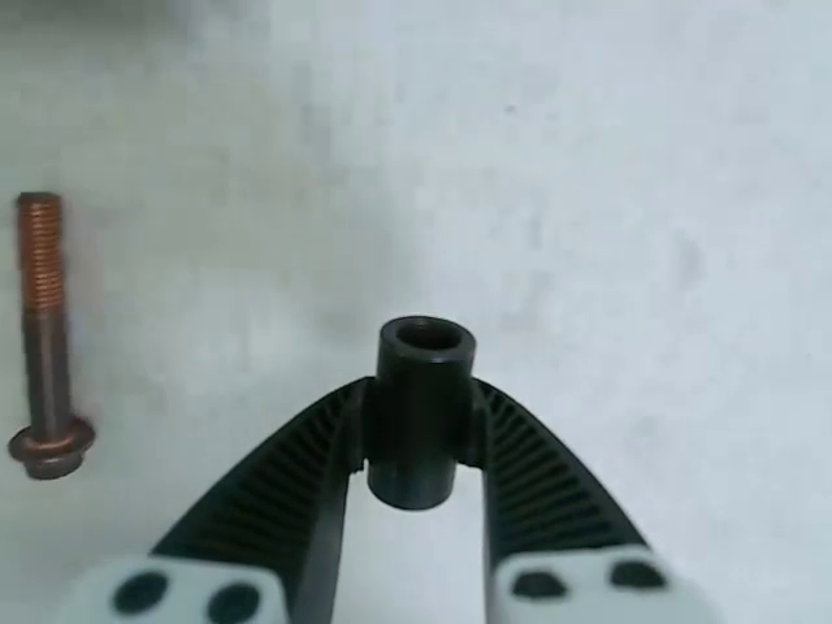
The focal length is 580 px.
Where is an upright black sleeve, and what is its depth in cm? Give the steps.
Position in the image: (419, 436)
Edge pixels: (409, 508), (435, 318)
Size in pixels = √((435 − 409)² + (508 − 318)²) = 192 px
Physical size ≈ 4.0 cm
Distance = focal length × physical size ÷ size in pixels = 580 × 4.0 ÷ 192 = 12.1 cm
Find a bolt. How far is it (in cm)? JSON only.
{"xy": [46, 338], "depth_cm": 14.6}
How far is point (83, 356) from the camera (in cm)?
15.8
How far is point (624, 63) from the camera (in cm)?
12.4
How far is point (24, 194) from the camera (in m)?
0.14
